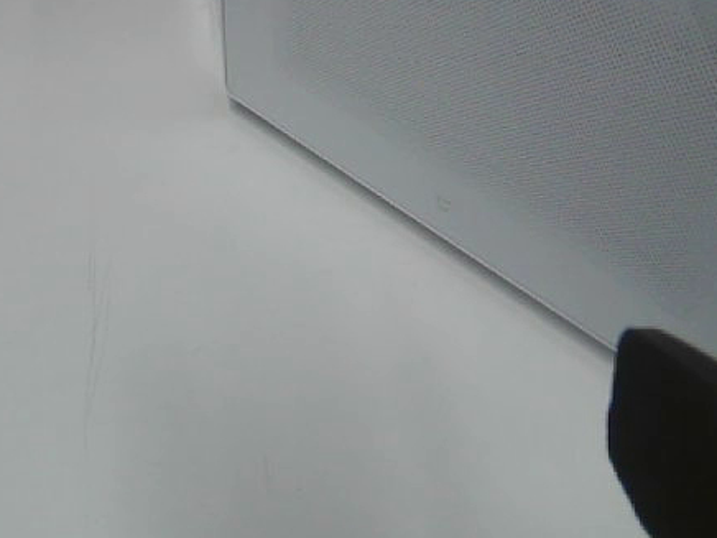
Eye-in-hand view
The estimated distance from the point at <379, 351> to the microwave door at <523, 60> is 0.167 m.
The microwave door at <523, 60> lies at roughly 0.351 m from the camera.
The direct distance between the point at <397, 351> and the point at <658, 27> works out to 0.207 m.
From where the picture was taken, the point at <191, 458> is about 0.387 m away.
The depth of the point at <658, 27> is 0.299 m.
